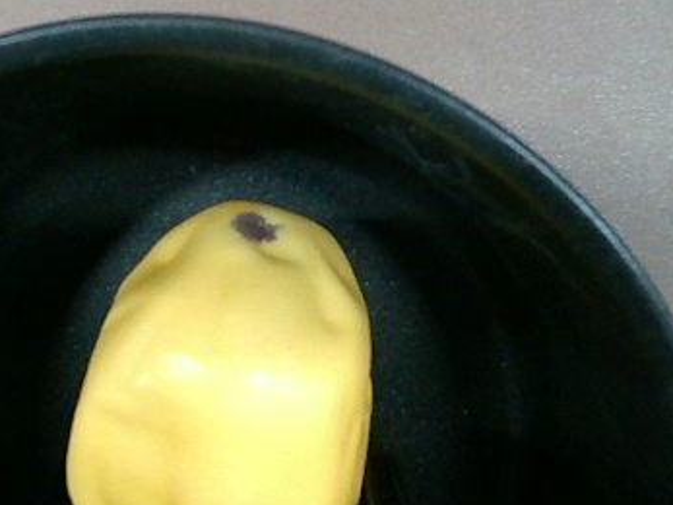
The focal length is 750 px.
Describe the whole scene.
A round, dark container with a curved rim rests on a plain greyish surface. Inside it is a shiny yellow object with a rounded end, shallow dents and a dark mark. The yellow object is cut off by the bottom edge of the photo.
Does pixel 82,408 sit beyond the 2.7 inches mark from the camera? Return a boolean.
true
So how far away from us is the point @ 224,430 in this picture, in inches?
~4.6 inches
Distance from the point @ 224,430 to pixel 637,476, in inches?
~2.8 inches
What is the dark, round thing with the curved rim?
A bowl or pot
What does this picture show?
A smooth, lumpy yellow object with a dark spot near its end sits inside a round, dark container.
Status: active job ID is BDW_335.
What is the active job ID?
The active job ID is BDW_335.
Please tell me the depth of pixel 222,4 as seen from the camera. I need it in inches.
~7.4 inches
